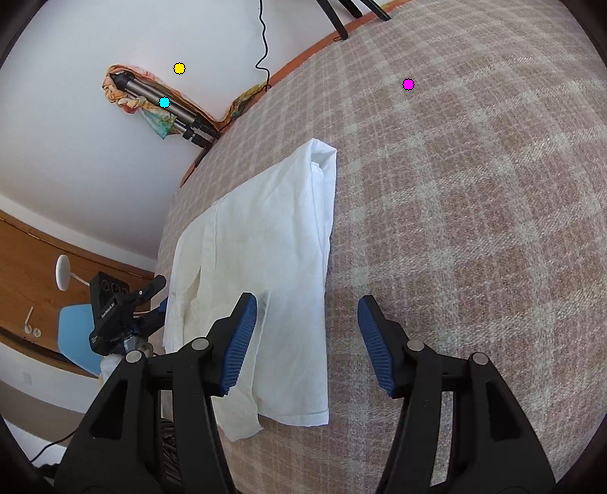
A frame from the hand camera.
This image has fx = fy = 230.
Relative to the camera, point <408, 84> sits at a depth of 0.14 m.
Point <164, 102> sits 0.37 m from the camera.
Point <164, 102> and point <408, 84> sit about 0.47 m from each other.
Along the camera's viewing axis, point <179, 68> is 0.34 m out.
